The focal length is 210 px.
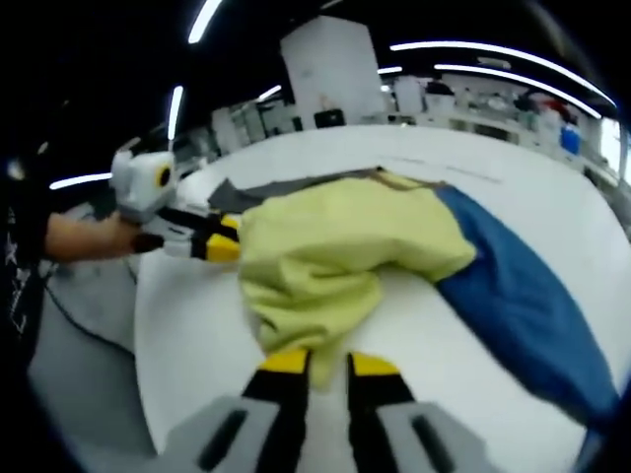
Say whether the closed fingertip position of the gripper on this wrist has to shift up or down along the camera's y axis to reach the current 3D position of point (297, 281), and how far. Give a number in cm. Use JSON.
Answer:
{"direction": "up", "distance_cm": 4.0}

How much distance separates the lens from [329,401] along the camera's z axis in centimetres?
9.9

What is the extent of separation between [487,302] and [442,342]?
48 mm

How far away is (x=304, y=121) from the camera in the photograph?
271.8cm

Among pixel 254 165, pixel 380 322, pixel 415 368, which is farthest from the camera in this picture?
pixel 254 165

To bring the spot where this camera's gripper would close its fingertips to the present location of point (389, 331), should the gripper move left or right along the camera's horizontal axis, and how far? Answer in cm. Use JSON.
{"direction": "right", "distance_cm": 3.2}

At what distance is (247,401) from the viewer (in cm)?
5.8

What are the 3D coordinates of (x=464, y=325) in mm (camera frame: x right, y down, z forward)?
(98, 49, 114)

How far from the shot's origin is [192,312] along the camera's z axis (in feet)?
0.580

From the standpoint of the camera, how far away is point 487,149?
16.96 inches

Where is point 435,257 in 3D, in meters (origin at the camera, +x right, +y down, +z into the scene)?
(0.086, 0.002, 0.143)

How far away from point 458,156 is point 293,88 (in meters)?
3.149

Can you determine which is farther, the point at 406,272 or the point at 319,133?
the point at 319,133

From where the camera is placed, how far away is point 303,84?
2246 millimetres

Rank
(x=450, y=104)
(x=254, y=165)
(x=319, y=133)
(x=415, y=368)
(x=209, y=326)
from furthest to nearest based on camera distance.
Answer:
(x=450, y=104), (x=319, y=133), (x=254, y=165), (x=209, y=326), (x=415, y=368)

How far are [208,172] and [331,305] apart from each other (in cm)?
118.5

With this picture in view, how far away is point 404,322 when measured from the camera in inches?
5.06

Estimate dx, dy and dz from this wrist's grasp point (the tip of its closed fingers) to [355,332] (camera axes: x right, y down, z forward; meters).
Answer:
(0.010, -0.004, 0.003)

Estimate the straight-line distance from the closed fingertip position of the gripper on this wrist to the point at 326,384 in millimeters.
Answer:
32

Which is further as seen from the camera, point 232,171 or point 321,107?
point 321,107

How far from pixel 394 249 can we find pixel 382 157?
0.385 meters

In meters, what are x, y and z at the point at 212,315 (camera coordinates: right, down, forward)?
(-0.105, 0.057, 0.169)

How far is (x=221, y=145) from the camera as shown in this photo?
175.53 inches

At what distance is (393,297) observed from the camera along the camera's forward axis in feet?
0.481

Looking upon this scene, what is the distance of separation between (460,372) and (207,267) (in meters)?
0.277

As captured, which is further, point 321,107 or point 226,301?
point 321,107

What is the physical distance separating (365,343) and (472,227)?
0.163 metres
